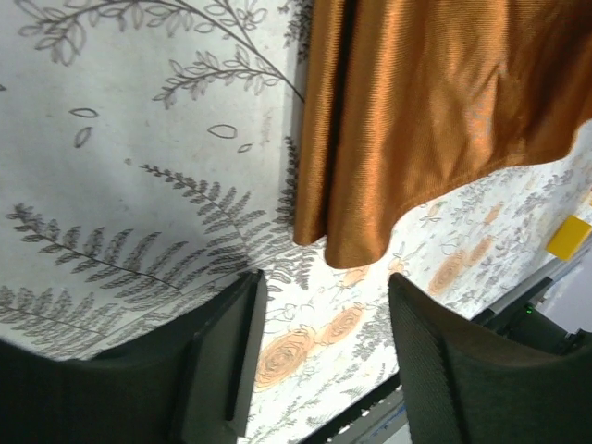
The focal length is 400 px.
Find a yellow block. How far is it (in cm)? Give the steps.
Location: (575, 228)
Opposite edges: (556, 256), (582, 220)
Span in the image = √((582 - 556)² + (256 - 220)²) = 44 px
Real span ≈ 5.1 cm
Depth = focal length · real span / span in the image = 400 · 5.1 / 44 = 46.4 cm
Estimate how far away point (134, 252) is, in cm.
11.0
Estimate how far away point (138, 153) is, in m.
0.096
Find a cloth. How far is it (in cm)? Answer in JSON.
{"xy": [458, 87], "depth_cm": 16.7}
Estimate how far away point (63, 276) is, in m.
0.101
